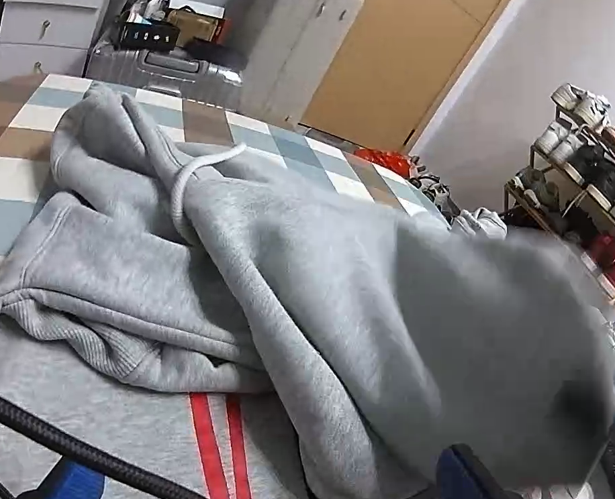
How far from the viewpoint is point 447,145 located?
7.356ft

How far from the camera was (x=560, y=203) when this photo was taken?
4.709ft

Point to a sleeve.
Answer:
[437, 338]

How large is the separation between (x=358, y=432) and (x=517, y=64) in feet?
7.522

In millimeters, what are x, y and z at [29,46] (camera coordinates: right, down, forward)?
(-797, -671, 964)

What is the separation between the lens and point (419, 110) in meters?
2.254

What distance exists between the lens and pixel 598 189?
3.963 feet

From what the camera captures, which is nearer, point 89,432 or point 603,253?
point 89,432

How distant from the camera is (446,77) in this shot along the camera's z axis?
2136mm

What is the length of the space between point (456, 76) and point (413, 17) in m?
0.457

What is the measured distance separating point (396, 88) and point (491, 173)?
65.6 centimetres

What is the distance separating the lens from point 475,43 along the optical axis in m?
2.010

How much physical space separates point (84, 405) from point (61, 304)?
0.171 feet

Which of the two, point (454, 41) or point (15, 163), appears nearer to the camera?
point (15, 163)

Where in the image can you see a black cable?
[13,412]

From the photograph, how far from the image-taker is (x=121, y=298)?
0.186 m

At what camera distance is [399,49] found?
194.6 cm

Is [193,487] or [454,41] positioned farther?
[454,41]

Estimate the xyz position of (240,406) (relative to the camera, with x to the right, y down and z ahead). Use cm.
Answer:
(-3.4, 7.9, 19.9)
